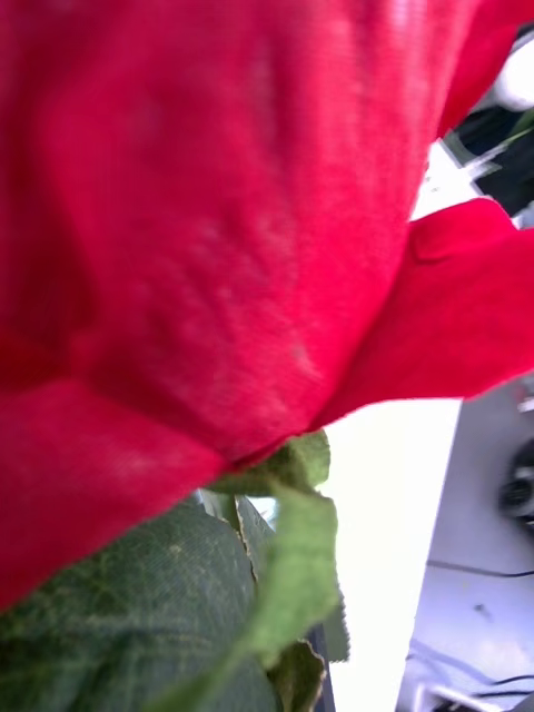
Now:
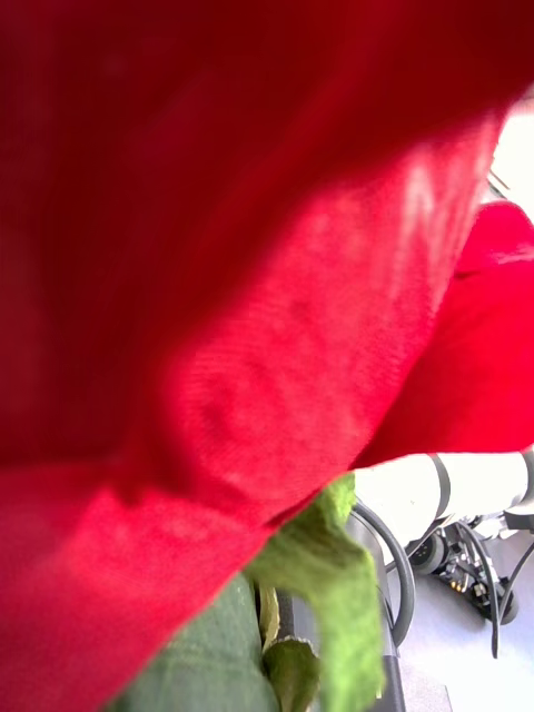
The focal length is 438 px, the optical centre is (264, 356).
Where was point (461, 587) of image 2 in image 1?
out of view
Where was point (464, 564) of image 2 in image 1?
out of view
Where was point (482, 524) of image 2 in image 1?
out of view
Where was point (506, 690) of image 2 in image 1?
out of view
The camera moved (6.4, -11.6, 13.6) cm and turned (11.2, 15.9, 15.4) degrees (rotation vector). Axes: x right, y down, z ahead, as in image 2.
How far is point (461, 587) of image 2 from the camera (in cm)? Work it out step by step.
In image 1: out of view, so can't triangulate
Depth by eye ≈ 206.7 cm
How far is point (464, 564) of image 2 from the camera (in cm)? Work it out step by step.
In image 1: out of view, so can't triangulate
Depth by eye ≈ 205.3 cm
